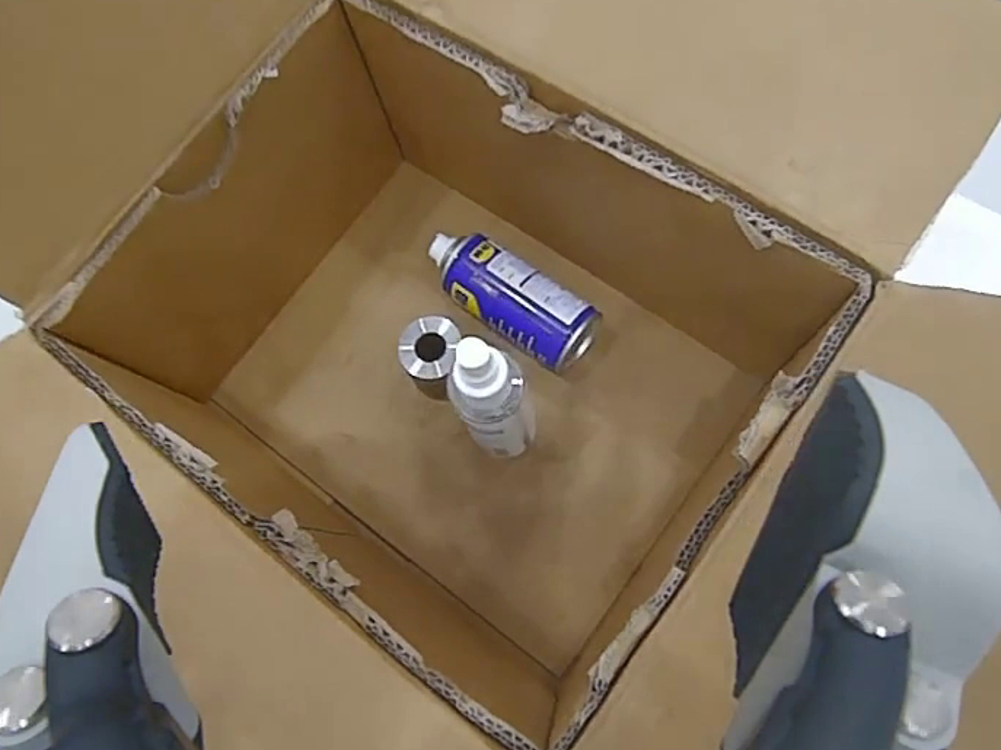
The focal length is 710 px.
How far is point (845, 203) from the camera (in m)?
0.28
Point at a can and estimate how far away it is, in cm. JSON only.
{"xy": [515, 302], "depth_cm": 41.2}
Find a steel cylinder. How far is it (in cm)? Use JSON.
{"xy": [432, 348], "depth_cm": 41.5}
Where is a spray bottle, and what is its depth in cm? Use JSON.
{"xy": [490, 401], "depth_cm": 33.3}
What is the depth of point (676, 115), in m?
0.31
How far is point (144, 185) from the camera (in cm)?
34.4
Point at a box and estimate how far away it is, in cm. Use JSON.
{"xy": [602, 66], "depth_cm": 31.6}
